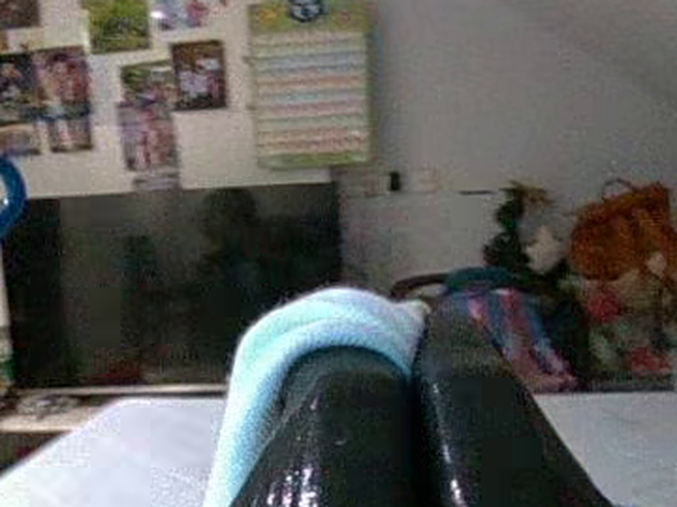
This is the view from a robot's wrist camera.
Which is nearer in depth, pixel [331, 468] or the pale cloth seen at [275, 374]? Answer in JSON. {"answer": "pixel [331, 468]"}
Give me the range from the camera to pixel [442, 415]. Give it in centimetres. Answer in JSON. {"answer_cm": 7.2}
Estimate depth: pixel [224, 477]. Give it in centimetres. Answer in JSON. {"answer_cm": 8.7}
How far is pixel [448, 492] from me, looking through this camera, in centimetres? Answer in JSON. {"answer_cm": 6.3}
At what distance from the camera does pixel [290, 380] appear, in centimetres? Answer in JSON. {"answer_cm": 8.5}
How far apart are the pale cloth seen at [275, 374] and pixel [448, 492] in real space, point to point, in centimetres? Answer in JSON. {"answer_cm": 3.0}
